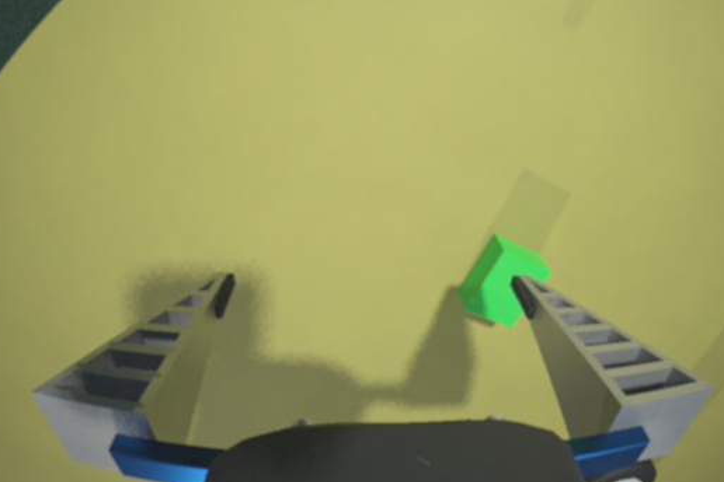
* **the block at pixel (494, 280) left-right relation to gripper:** right
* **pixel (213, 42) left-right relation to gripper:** left
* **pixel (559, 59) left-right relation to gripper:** right
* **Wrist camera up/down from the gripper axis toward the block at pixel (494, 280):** down
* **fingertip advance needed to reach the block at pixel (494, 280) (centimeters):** 3.1
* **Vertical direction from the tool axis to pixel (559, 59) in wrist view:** up
